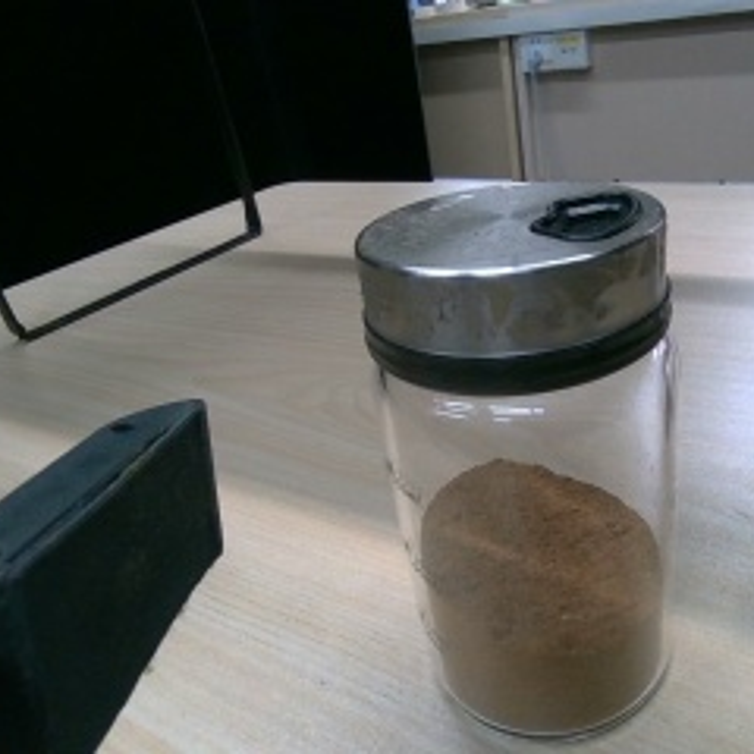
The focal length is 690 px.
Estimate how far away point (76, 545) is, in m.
0.067
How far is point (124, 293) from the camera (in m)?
0.459
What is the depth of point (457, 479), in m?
0.119
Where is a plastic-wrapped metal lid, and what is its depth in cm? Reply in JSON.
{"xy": [513, 278], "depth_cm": 10.0}
